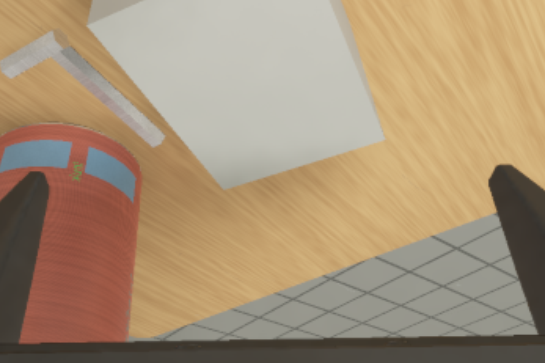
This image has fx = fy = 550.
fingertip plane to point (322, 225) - 9.8 cm.
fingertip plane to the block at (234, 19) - 3.0 cm.
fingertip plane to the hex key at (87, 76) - 8.3 cm.
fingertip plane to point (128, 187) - 6.9 cm.
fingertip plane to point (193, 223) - 9.6 cm.
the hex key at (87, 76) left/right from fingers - Left: 6.5 cm.
